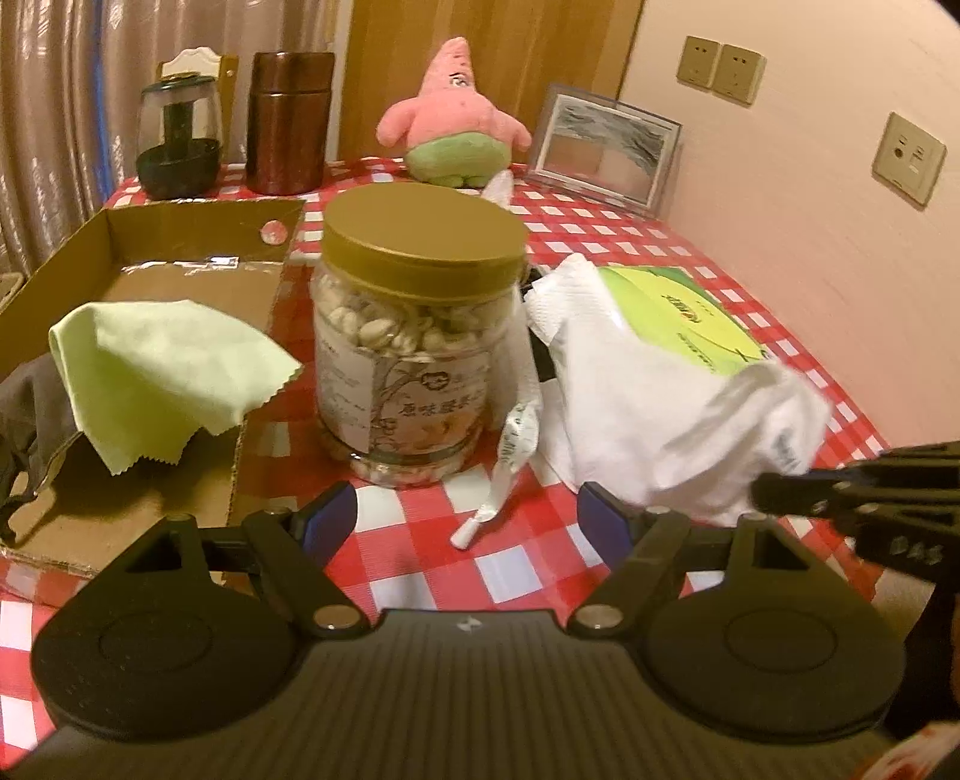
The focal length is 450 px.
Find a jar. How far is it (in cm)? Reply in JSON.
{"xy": [414, 280], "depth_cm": 16.2}
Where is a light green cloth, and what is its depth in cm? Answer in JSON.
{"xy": [148, 375], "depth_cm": 15.0}
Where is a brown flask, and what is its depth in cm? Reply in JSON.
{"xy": [288, 114], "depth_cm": 44.5}
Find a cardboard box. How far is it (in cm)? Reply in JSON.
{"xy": [198, 250], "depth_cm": 35.0}
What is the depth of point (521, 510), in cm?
23.7
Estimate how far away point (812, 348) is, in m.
0.442
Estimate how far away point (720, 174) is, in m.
0.537
